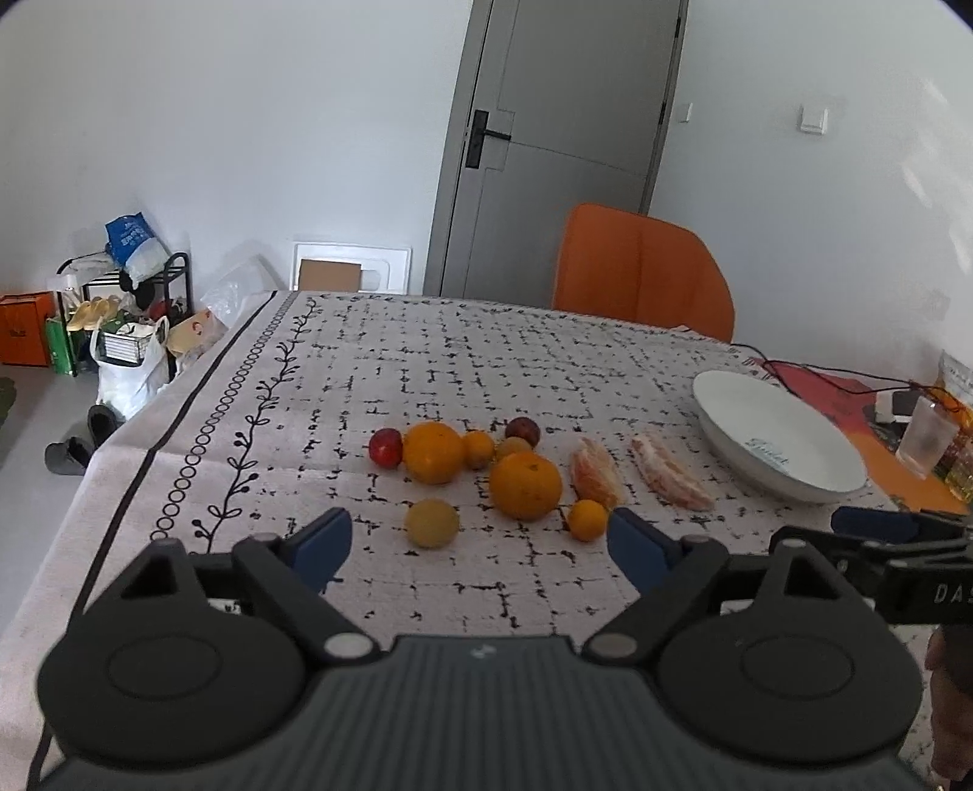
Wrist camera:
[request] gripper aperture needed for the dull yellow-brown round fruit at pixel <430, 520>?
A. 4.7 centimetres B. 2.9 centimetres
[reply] B.
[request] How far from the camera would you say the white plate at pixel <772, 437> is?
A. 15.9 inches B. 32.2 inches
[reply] A.
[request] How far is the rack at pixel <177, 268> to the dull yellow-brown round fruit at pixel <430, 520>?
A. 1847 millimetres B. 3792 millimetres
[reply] A.
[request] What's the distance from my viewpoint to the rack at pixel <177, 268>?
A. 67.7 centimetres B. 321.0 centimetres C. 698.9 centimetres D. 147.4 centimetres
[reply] D.
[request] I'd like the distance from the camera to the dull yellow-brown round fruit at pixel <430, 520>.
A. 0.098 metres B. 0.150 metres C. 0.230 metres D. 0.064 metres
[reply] C.
